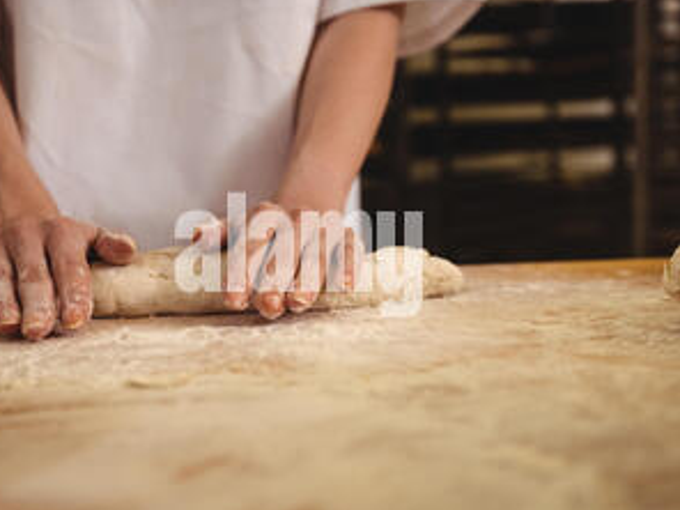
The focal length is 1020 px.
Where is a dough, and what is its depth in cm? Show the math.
Location: (166, 295)
Edge pixels: (93, 286), (460, 276)
Size in pixels = √((460 − 93)² + (286 − 276)²) = 367 px
True size ≈ 25.0 cm
Depth = focal length × true size ÷ size in pixels = 1020 × 25.0 ÷ 367 = 69.5 cm
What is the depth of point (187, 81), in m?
0.864
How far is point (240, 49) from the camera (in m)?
0.855
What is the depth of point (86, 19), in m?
0.828
